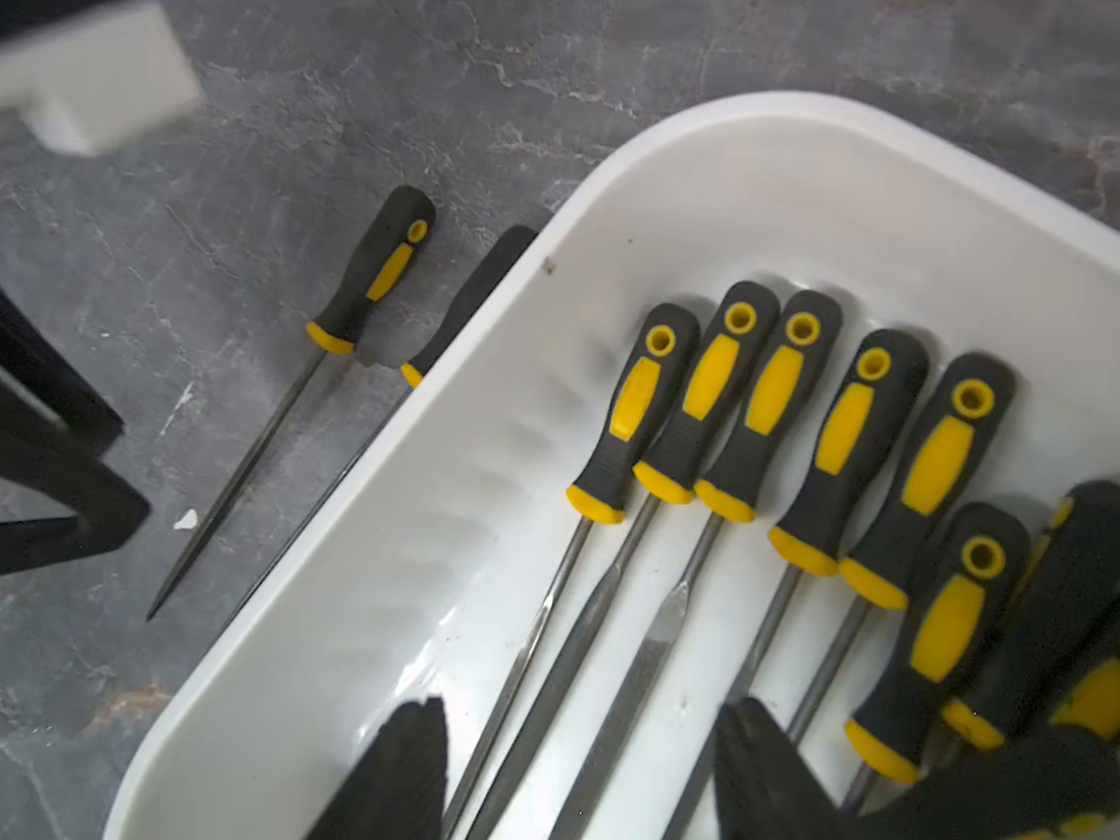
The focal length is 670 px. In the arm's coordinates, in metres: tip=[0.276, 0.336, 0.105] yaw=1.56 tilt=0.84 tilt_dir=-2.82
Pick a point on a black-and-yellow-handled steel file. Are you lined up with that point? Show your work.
Black-and-yellow-handled steel file: pixel (401, 225)
Where the gripper would land if lowered vertically: (700, 666)
Offset right in the image ≈ -0.093 m
Offset up in the image ≈ 0.129 m
Image right, in the arm's axes = (cos(yaw), sin(yaw)) = (cos(1.56), sin(1.56)) = (0.011, 1.000)
Image up, in the arm's axes = (-sin(yaw), cos(yaw)) = (-1.000, 0.011)
Move = offset right * image right + offset up * image up = -0.093 * (0.011, 1.000) + 0.129 * (-1.000, 0.011) = (-0.130, -0.092) m
Target = tip + move = (0.276, 0.336) + (-0.130, -0.092) = (0.146, 0.244) m
Length of the move = sqrt((-0.130)^2 + (-0.092)^2) = 0.159 m
Lined up (within 0.02 m)? 0.159 >= 0.02, so no
